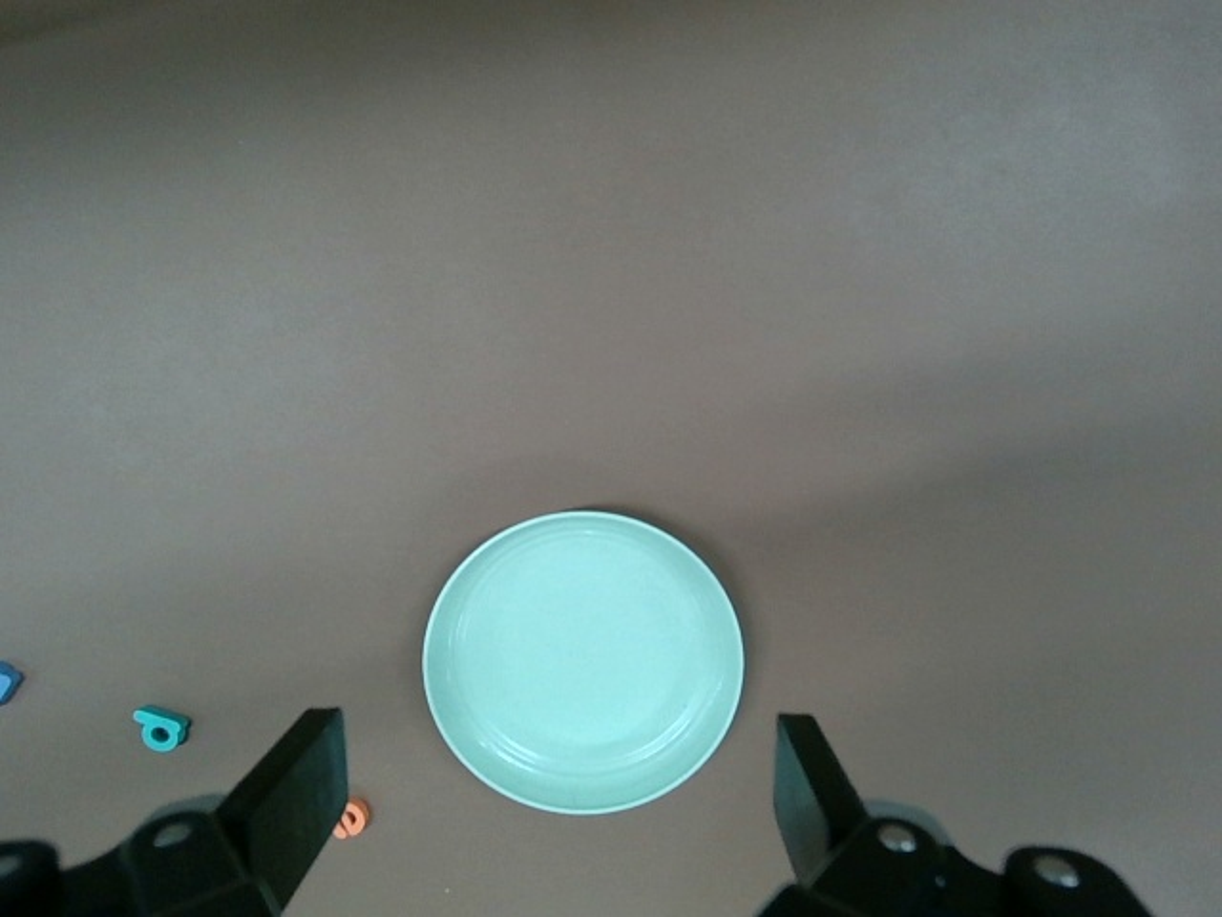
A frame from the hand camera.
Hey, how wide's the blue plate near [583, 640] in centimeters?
19.6cm

